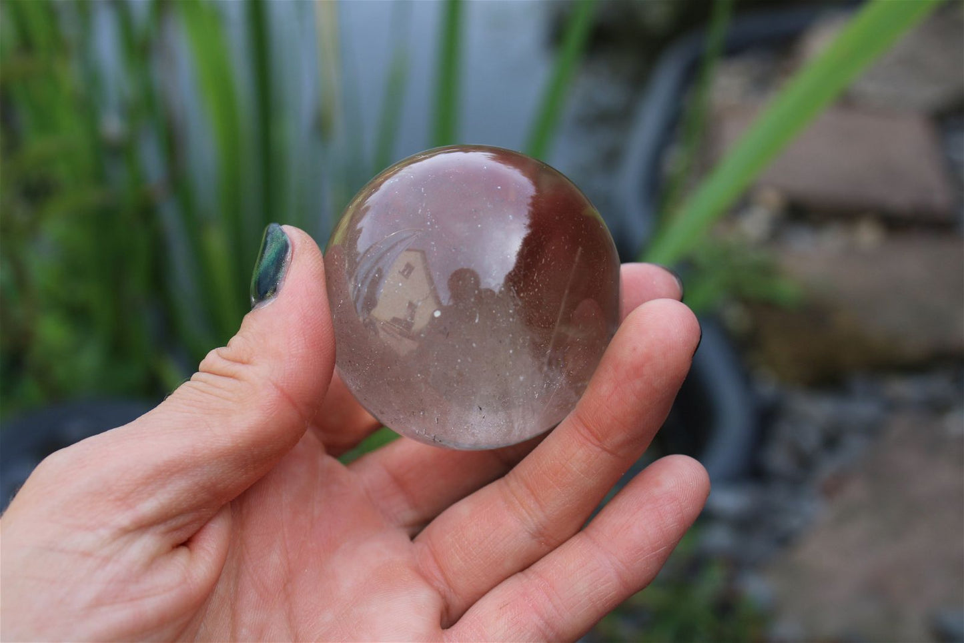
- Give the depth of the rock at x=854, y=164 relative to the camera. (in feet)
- 4.7 ft.
